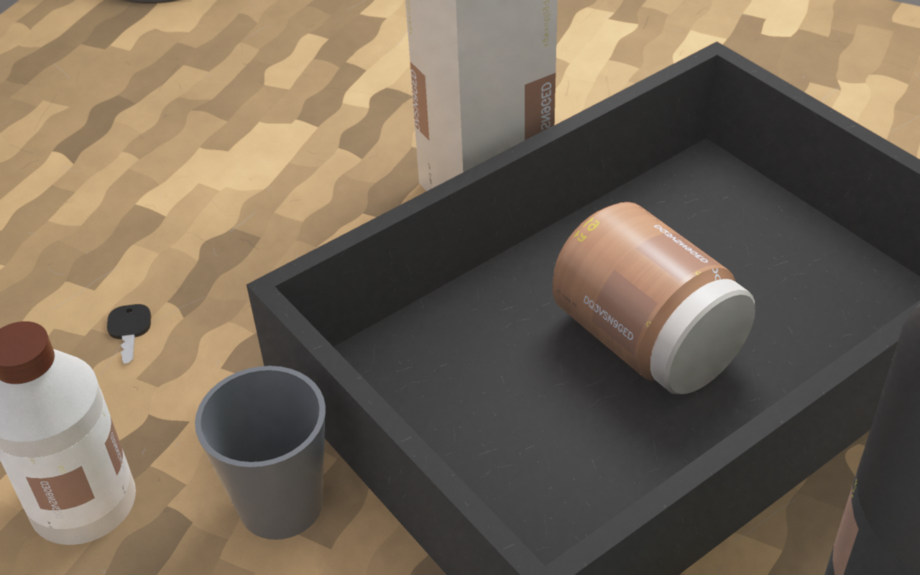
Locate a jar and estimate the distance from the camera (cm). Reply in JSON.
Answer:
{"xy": [652, 297], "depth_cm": 68.5}

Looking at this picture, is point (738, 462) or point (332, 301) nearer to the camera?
point (738, 462)

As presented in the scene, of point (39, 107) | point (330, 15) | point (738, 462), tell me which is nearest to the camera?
point (738, 462)

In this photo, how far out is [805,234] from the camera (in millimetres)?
822

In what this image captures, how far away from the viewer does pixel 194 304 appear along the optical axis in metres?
0.80

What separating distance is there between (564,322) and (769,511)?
0.18 m

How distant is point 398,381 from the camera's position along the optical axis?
742mm

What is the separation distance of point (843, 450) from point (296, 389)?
12.16 inches

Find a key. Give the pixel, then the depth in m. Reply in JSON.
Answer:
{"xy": [129, 327], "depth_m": 0.782}

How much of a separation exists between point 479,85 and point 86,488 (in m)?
0.33

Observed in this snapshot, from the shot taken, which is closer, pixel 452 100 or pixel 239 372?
pixel 239 372

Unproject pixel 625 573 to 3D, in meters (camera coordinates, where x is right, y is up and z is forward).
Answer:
(0.080, -0.138, 0.597)

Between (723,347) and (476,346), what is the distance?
150 millimetres

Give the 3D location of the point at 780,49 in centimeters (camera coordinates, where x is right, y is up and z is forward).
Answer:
(25.5, 18.9, 98.1)

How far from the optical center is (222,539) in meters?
0.67

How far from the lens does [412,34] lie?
784mm

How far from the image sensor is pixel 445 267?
0.79 m

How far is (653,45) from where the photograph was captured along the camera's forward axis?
991 mm

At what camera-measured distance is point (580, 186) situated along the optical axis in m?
0.83
